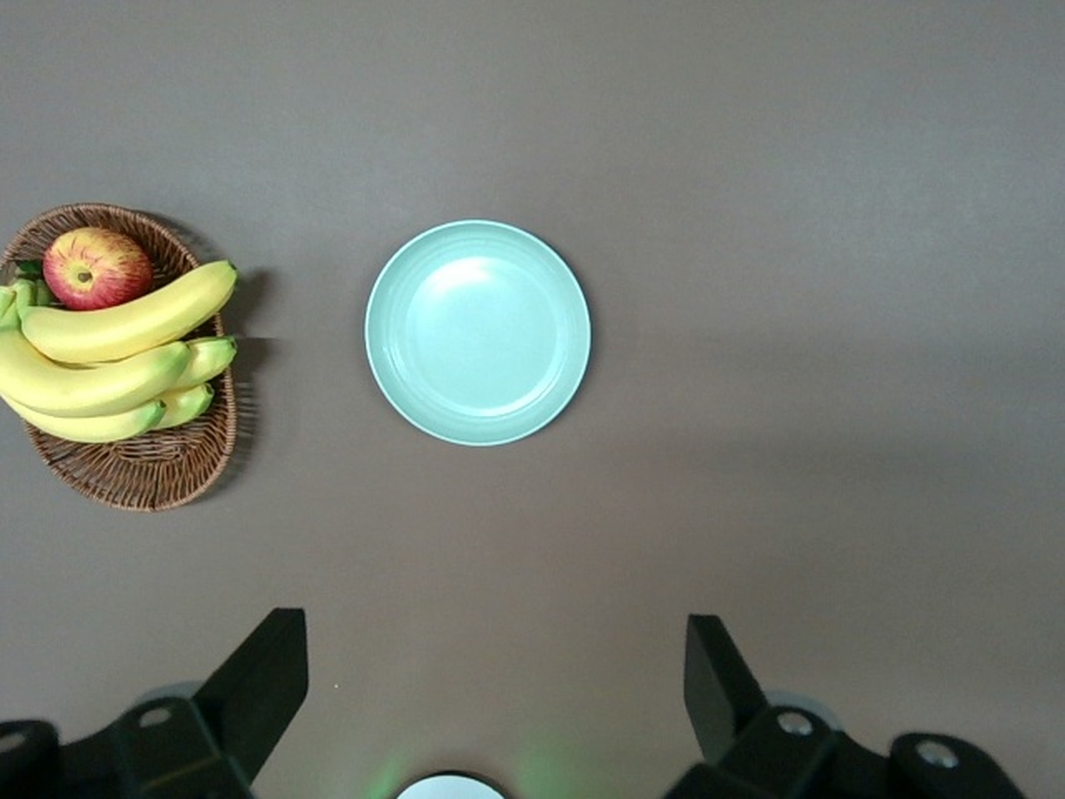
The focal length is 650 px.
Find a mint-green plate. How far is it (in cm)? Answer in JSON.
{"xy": [478, 333], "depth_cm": 58.5}
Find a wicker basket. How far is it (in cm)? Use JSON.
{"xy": [143, 475], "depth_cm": 61.8}
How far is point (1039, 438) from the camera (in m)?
0.593
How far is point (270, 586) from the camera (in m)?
0.655
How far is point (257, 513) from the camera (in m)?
0.638
